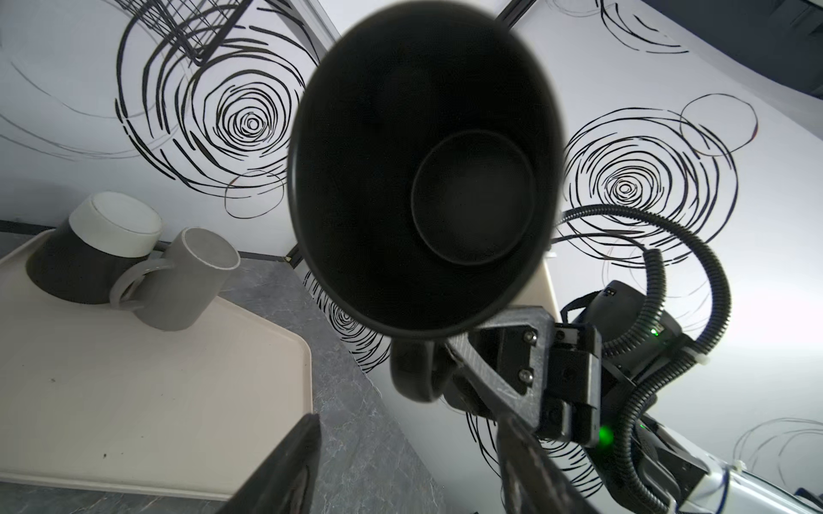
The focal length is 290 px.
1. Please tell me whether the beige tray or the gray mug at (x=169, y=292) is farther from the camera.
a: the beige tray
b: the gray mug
b
